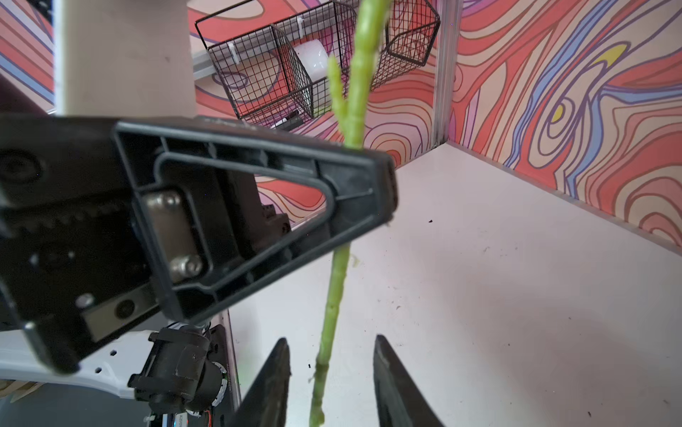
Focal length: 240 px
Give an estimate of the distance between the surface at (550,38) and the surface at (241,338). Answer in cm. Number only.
77.7
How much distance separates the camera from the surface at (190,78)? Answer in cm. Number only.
10.3
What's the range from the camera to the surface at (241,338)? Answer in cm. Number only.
45.0
